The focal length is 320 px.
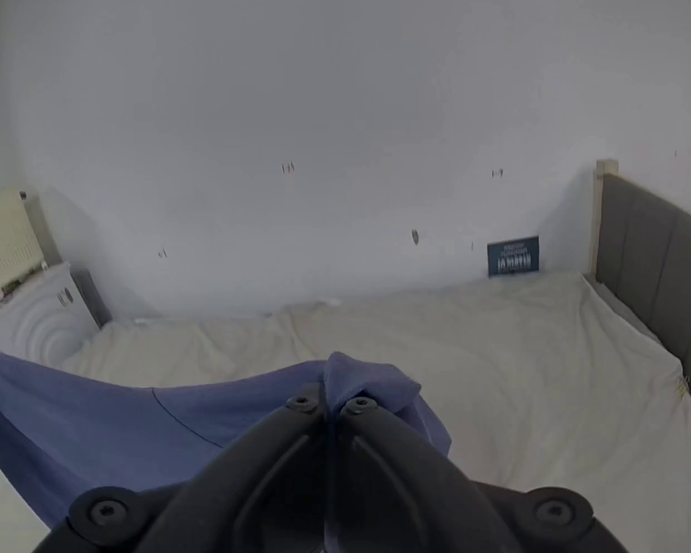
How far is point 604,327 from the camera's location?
0.580 metres

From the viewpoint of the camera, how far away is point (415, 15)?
2.094ft

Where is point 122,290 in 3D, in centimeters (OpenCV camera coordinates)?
(-109.7, 9.6, 131.6)

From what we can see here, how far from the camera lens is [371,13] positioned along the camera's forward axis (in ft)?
2.141

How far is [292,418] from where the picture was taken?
3.47 inches

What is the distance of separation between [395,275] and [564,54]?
874mm

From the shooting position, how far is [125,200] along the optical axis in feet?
3.497

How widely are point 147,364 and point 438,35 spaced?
1.337 metres

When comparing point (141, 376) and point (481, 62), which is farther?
point (141, 376)

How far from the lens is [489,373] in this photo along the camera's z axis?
24.56 inches

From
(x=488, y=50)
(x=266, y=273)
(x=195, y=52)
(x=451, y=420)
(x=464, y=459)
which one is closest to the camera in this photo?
(x=464, y=459)

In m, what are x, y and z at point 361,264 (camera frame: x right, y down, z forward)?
(0.051, -0.039, 1.024)

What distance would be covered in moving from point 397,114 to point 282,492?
89.0cm

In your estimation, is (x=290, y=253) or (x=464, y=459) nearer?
(x=464, y=459)

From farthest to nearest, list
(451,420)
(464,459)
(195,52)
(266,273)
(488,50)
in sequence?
(266,273) > (195,52) > (488,50) > (451,420) > (464,459)

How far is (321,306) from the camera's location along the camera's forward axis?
3.319 ft

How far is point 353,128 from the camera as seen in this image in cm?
82.5

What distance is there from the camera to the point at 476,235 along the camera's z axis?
91.8 cm

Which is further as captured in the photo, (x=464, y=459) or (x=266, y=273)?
(x=266, y=273)

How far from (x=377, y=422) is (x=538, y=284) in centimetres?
92.8

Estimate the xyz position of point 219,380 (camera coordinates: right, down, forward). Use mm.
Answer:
(-336, 287, 789)

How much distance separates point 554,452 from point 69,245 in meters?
2.064

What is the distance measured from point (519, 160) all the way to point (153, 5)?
4.300ft
